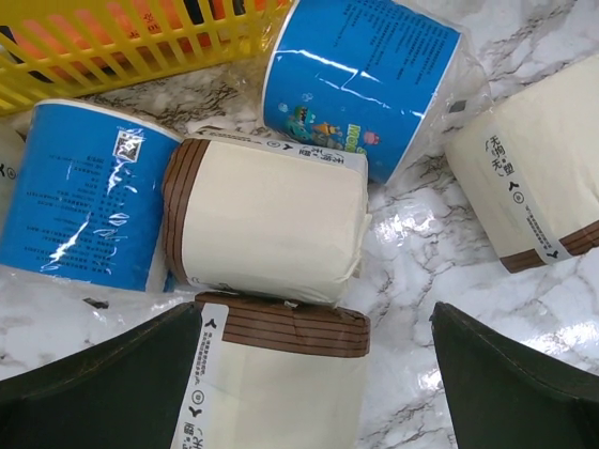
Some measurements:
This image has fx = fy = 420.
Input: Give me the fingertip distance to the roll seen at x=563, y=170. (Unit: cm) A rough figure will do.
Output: 20cm.
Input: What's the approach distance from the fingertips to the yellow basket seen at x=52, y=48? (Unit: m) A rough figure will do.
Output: 0.20m.
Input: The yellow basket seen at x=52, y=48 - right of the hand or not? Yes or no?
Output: No.
